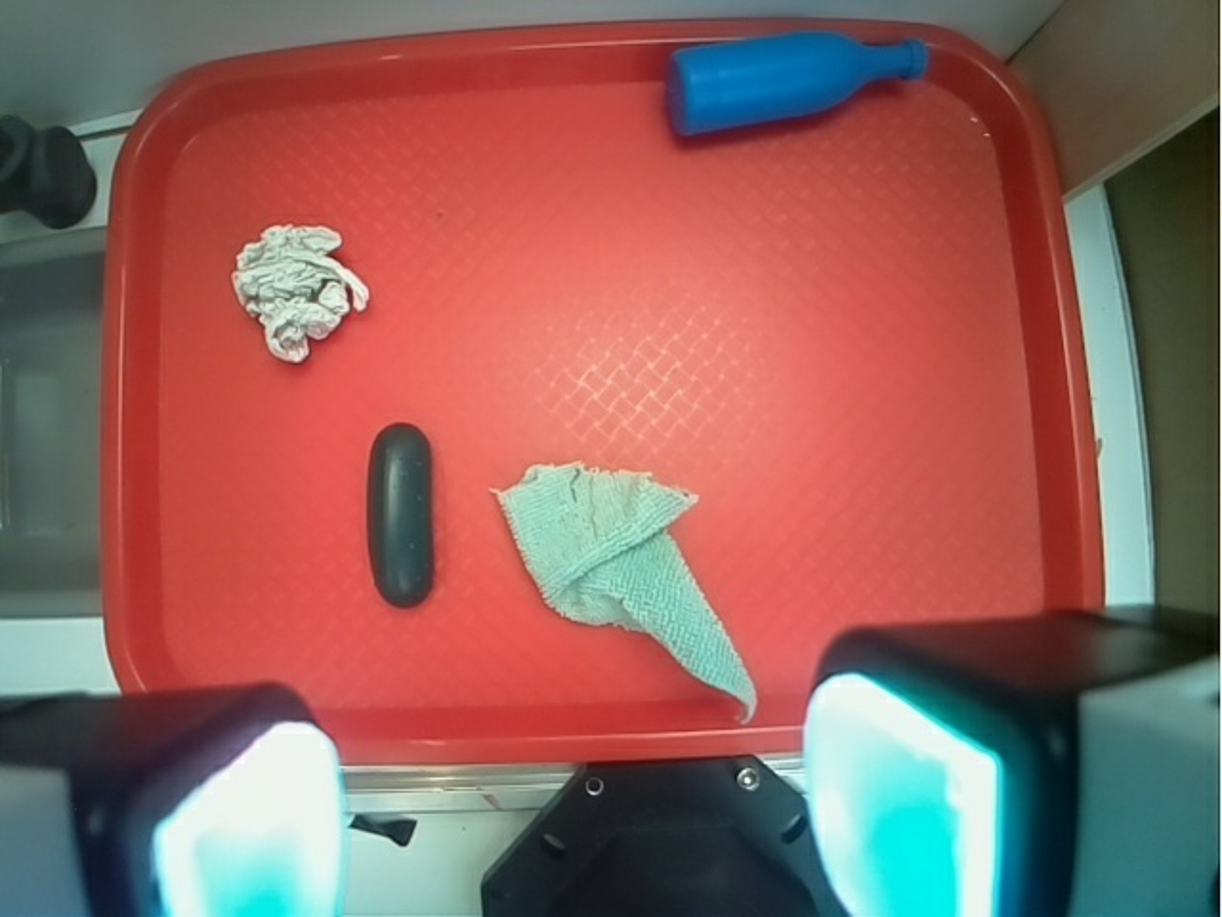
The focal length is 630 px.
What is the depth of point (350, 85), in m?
0.29
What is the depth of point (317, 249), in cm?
28.8
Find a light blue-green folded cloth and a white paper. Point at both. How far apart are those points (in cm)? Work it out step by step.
Light blue-green folded cloth: pixel (621, 562), depth ≈ 27.0 cm
White paper: pixel (296, 291), depth ≈ 28.5 cm
Gap in the image plane ≈ 19.1 cm
Depth gap = 28.5 - 27.0 = 1.5 cm
Distance = √(gap in the image plane² + depth gap²) = √(19.1² + 1.5²) = 19.2 cm
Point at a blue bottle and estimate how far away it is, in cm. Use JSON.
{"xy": [783, 81], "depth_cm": 27.5}
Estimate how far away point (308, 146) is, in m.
0.30
